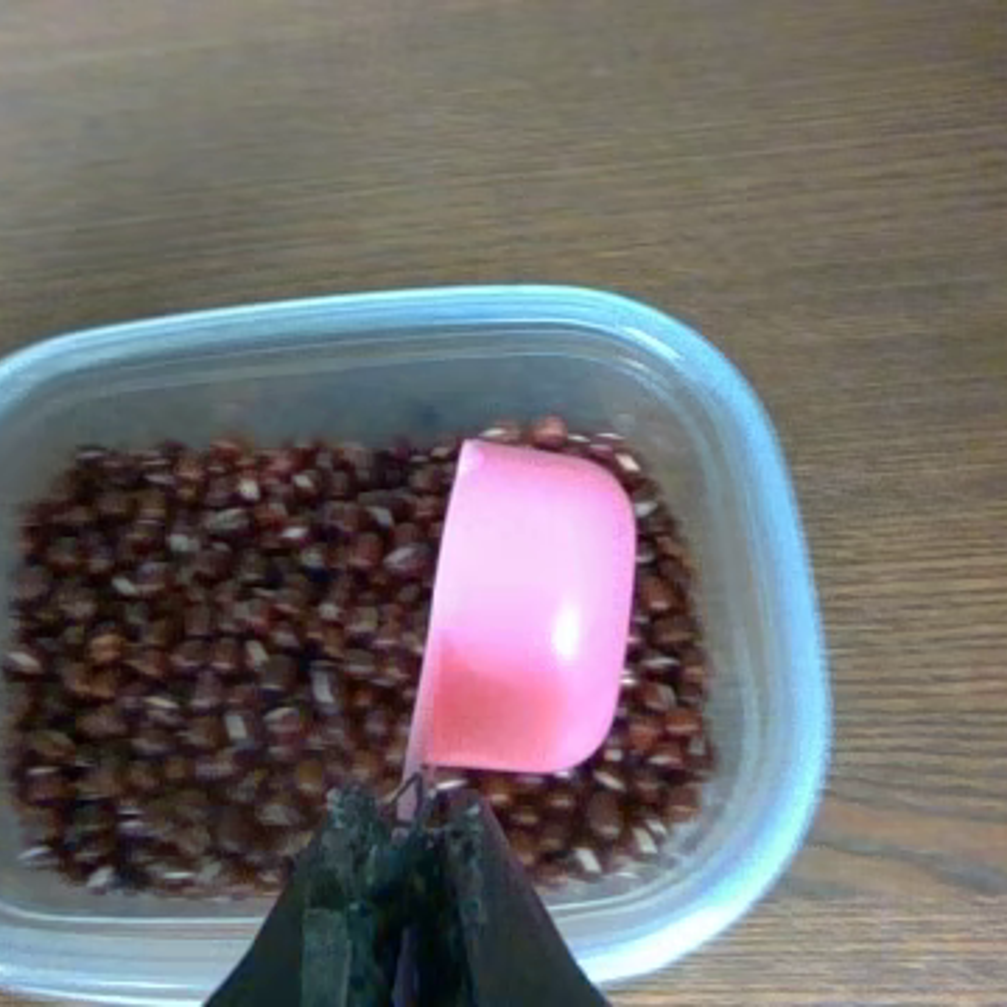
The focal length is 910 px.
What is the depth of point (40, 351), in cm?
17.5
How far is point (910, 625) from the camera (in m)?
0.21
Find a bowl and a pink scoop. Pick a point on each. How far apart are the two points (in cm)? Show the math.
Bowl: at (418, 362), depth ~ 17.6 cm
Pink scoop: at (524, 658), depth ~ 10.8 cm
Offset across the image ~ 4.8 cm
Depth offset = 17.6 - 10.8 = 6.8 cm
Straight-line distance = sqrt(offset across the image**2 + depth offset**2) = sqrt(4.8**2 + 6.8**2) = 8.3 cm
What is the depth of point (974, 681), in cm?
20.2
